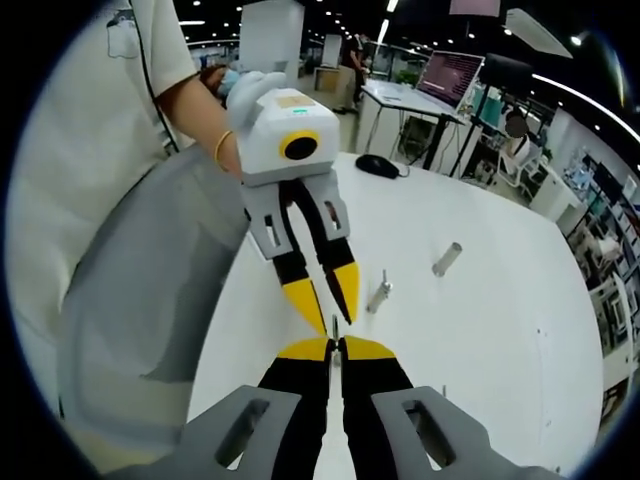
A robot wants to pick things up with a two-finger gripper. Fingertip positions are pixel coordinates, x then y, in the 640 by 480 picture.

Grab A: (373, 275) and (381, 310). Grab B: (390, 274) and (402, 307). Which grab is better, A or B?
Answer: A

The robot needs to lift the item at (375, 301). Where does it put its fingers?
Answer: [[360, 293], [393, 293]]

